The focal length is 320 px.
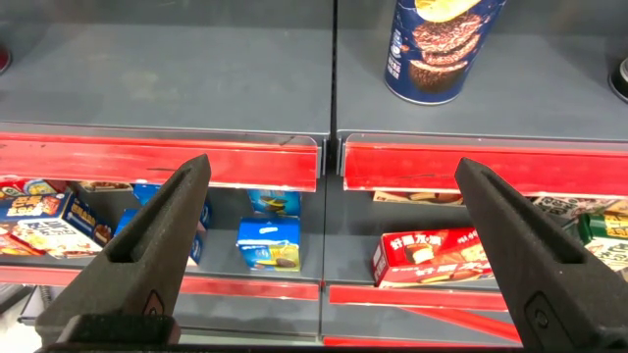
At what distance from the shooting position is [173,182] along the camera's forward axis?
10.1 centimetres

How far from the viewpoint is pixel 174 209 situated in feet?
0.301

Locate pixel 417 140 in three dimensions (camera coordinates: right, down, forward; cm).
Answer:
(8.2, -2.8, 25.0)

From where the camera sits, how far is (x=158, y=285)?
0.262 ft

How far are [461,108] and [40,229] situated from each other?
658 millimetres

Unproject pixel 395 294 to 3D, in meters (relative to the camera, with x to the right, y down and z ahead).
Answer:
(0.154, 0.218, 0.585)

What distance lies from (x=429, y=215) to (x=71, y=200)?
65.1 centimetres

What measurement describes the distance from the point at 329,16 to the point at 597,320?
1.117 ft

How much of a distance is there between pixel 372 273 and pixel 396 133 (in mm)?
402

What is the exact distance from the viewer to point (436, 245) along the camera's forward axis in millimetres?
508

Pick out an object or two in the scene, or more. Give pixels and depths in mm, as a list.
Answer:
- blue can (442, 49): 223 mm

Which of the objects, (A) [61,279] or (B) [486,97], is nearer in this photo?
(B) [486,97]

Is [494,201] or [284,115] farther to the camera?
[284,115]

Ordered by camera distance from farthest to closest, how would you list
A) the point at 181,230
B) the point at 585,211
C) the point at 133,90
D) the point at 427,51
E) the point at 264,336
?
1. the point at 264,336
2. the point at 585,211
3. the point at 133,90
4. the point at 427,51
5. the point at 181,230

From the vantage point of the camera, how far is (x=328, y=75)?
0.950 feet

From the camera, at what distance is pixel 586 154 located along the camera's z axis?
241 mm

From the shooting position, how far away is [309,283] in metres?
0.592

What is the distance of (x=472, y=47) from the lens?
225 mm
